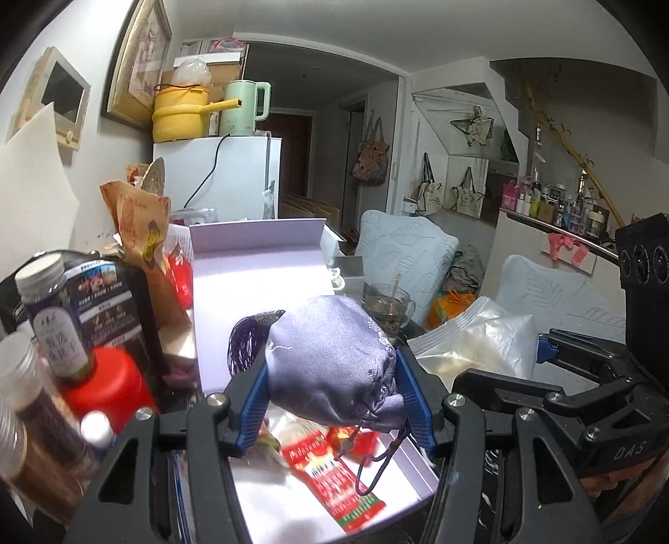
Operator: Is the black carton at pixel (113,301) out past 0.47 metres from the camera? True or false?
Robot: false
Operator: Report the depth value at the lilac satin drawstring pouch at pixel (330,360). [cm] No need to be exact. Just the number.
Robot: 10
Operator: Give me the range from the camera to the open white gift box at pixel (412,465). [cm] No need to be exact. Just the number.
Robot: 24
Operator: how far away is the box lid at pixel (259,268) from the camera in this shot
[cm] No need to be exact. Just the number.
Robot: 40
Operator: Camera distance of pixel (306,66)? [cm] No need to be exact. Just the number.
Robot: 160
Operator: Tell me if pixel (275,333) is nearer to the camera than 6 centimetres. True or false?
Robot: false
